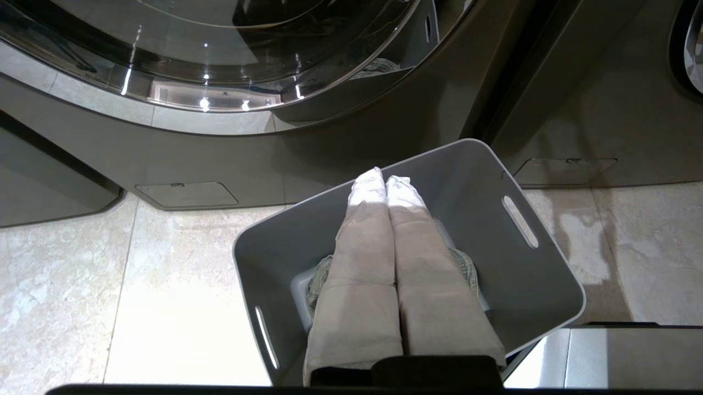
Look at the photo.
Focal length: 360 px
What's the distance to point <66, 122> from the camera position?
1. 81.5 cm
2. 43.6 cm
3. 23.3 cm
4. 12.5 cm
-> 2
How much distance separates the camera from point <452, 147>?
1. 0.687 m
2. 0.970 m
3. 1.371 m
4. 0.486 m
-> 4
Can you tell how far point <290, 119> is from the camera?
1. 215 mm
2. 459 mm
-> 2
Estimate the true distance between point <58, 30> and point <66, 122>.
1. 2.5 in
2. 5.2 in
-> 2
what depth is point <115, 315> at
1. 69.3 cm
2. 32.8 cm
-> 1
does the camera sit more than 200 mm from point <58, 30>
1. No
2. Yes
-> 2
